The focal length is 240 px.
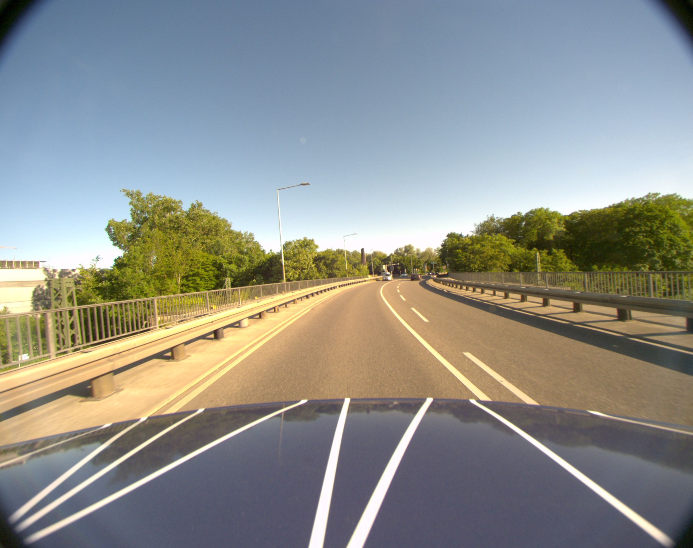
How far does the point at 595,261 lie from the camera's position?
2253 inches

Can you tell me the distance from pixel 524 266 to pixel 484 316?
180ft

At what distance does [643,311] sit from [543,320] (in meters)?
2.42

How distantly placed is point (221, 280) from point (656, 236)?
8880cm

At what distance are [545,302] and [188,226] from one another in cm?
6793

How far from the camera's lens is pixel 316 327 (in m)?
7.81

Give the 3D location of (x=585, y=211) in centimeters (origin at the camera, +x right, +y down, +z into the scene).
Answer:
(6224, -1711, 6362)

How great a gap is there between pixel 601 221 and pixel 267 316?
82823 millimetres

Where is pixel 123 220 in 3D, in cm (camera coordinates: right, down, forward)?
(-5238, -1300, 5674)

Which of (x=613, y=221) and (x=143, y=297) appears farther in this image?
(x=613, y=221)

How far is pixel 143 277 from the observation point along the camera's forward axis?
34987mm

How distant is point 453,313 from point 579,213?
267 feet

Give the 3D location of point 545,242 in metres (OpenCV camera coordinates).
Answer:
(53.54, -9.25, 65.85)

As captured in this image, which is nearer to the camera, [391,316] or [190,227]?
[391,316]

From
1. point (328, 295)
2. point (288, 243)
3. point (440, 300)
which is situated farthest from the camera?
point (288, 243)

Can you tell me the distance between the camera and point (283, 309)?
11.4m

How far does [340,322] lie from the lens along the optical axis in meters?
8.41

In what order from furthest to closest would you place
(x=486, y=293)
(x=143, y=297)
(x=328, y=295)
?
(x=143, y=297) > (x=328, y=295) > (x=486, y=293)

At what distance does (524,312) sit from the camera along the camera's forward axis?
29.4ft

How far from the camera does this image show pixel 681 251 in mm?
50776

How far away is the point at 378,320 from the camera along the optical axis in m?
8.59

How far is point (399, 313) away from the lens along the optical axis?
32.2ft

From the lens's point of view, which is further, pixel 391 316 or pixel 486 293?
pixel 486 293
